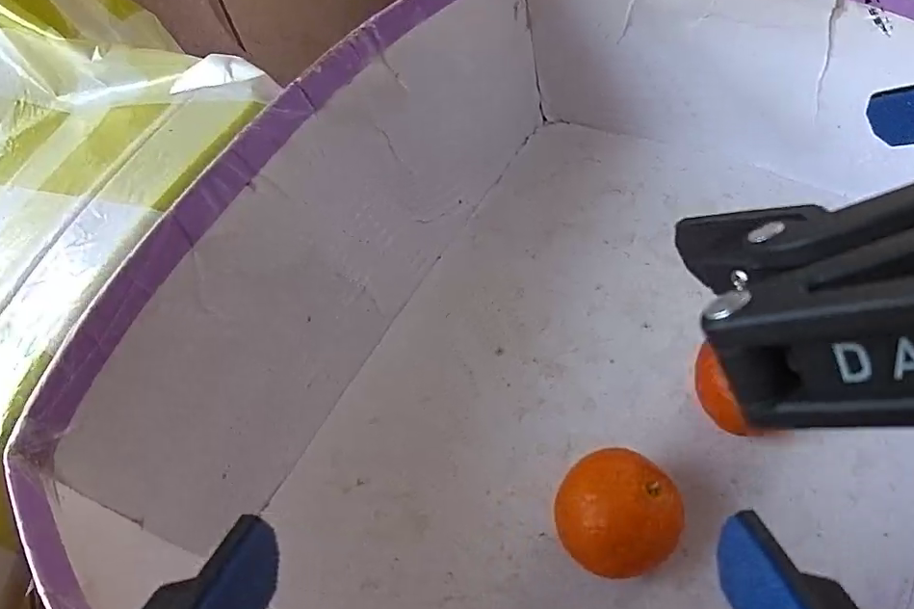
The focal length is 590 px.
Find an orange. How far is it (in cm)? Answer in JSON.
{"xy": [616, 503], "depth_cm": 16.8}
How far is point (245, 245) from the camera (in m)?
0.176
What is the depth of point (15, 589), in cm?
12.0
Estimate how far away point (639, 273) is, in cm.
25.5
